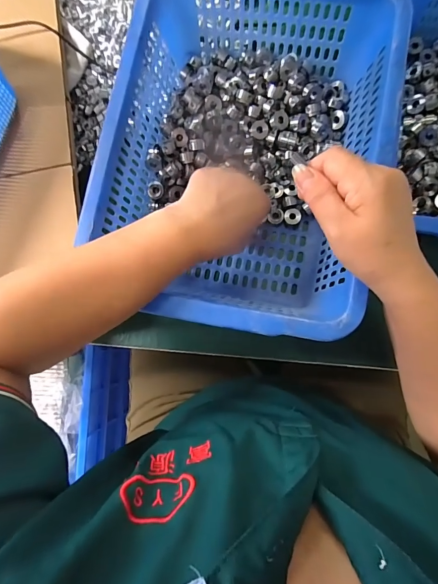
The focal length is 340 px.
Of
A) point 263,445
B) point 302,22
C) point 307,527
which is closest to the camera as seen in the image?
point 307,527

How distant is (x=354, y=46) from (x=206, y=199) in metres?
0.261

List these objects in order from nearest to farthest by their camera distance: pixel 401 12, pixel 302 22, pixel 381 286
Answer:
pixel 381 286
pixel 401 12
pixel 302 22

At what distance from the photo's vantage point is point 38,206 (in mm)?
385

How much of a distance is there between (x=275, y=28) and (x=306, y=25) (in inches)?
1.35

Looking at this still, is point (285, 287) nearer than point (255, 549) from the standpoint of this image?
No

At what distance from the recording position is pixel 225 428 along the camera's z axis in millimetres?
251

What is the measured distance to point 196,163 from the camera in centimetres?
39.9

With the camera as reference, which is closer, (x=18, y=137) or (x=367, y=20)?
(x=367, y=20)

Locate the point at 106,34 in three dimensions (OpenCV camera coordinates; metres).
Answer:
(-0.145, -0.330, 0.450)

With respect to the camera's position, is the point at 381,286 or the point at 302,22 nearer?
the point at 381,286

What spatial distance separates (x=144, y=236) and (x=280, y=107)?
9.45 inches

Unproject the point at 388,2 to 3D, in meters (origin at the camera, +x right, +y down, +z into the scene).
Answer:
(0.164, -0.279, 0.336)

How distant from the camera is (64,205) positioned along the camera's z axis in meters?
0.379

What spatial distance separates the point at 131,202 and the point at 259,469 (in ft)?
0.986

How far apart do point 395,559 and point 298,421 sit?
11.3 cm

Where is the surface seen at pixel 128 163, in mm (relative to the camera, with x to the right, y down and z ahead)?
(-97, -138, 375)

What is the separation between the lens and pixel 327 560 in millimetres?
180

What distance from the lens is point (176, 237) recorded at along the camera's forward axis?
29.0 cm

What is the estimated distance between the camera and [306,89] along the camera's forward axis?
387mm

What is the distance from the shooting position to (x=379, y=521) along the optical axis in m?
0.192

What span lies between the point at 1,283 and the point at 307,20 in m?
0.406

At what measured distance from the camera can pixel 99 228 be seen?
345 millimetres
